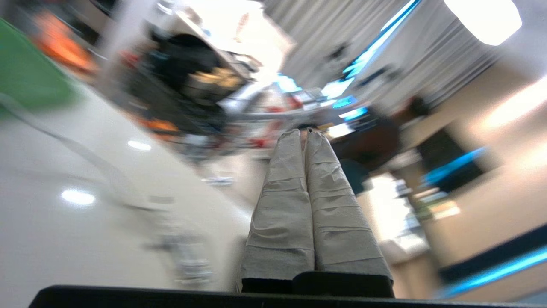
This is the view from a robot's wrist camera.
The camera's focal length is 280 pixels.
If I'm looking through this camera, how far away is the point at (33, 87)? Around 65.4 cm.
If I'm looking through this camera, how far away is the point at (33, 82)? Around 66.0 cm.
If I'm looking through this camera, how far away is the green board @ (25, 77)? Around 65.6 cm.
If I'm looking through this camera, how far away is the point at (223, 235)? Around 71.4 cm.
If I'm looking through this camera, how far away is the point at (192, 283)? Around 58.2 cm.
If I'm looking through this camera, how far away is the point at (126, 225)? Around 58.1 cm.
